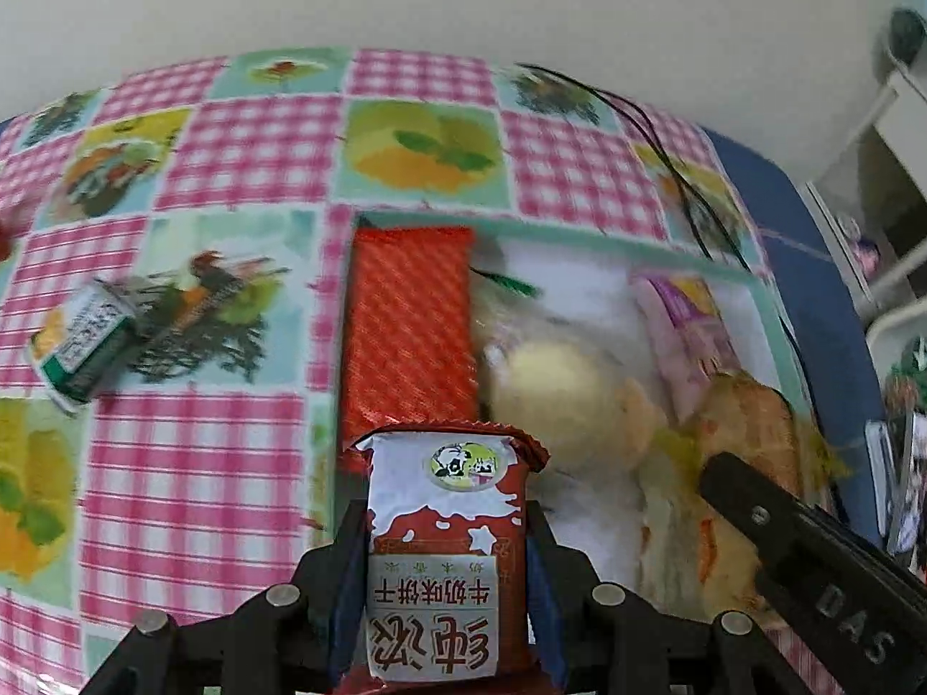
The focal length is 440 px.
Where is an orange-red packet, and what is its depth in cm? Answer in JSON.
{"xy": [409, 322], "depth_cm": 19.0}
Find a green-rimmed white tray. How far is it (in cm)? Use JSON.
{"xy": [769, 316], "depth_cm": 25.1}
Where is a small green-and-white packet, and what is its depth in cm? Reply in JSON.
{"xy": [82, 345], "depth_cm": 16.7}
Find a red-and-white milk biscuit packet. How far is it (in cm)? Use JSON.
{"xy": [442, 553], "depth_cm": 9.8}
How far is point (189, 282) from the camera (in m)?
0.22
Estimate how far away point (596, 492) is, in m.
0.21
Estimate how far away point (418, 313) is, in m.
0.19
